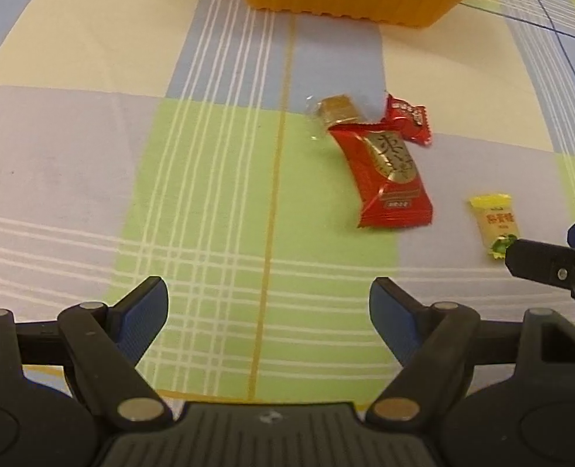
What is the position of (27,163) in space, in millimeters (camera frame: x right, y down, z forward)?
(-156, -38, 227)

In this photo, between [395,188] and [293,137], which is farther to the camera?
[293,137]

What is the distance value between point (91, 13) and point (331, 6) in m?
0.189

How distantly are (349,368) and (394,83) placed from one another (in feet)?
0.659

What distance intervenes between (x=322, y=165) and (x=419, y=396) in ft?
0.667

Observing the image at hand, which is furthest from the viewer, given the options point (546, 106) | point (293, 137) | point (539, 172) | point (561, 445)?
point (546, 106)

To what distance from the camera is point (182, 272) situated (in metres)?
0.219

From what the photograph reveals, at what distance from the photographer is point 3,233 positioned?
20.8 centimetres

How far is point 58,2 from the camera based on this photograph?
0.285m

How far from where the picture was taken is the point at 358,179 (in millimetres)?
248

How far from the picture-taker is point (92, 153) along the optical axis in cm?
23.8

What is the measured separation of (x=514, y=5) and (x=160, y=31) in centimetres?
36.7

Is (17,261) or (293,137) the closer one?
(17,261)

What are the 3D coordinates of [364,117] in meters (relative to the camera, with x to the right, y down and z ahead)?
(0.049, -0.073, 0.268)

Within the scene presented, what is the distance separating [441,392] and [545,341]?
0.113ft

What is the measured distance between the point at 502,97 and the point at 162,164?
0.872 ft

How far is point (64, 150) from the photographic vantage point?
9.25 inches

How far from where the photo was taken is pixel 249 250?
0.230 meters

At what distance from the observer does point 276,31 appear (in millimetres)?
301

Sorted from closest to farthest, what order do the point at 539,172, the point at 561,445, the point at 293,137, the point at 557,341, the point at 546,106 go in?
1. the point at 561,445
2. the point at 557,341
3. the point at 293,137
4. the point at 539,172
5. the point at 546,106

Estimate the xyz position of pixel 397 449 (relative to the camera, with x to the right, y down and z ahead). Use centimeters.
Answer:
(1.6, 3.1, 5.5)

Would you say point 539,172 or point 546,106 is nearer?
point 539,172

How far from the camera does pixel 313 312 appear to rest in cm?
22.2
